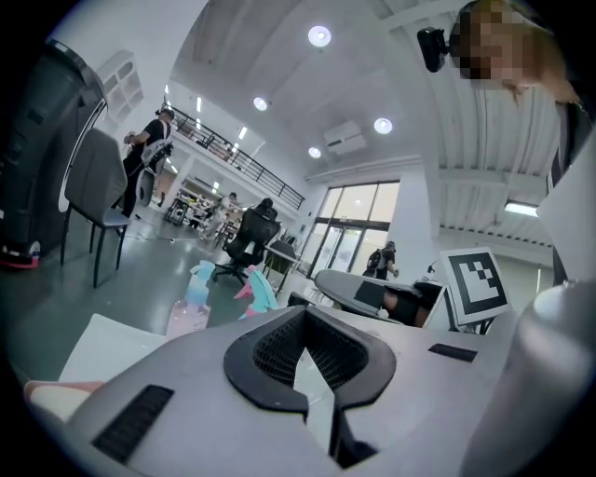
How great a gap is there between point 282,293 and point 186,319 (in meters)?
2.33

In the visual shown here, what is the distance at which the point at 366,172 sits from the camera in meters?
4.92

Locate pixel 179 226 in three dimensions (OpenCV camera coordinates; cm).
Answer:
(-348.1, -30.5, 326.7)

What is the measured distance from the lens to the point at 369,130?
3.93 m

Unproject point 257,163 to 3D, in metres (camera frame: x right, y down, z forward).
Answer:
(-1.948, -3.251, 5.626)

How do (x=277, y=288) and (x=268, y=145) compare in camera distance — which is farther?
(x=268, y=145)

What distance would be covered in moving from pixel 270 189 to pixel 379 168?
15.112 feet

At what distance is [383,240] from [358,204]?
70.99 inches

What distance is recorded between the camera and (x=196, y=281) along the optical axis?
0.14 metres

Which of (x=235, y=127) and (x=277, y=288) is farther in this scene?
(x=235, y=127)

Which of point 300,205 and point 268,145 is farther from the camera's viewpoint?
point 300,205

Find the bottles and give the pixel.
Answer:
(191, 301)

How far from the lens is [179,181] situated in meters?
3.88

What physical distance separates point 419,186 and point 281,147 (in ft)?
19.28

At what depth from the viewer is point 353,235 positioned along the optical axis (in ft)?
15.72

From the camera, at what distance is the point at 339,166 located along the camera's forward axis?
5.87 m

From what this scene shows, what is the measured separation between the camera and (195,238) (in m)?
3.10

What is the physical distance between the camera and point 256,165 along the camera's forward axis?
5696 mm
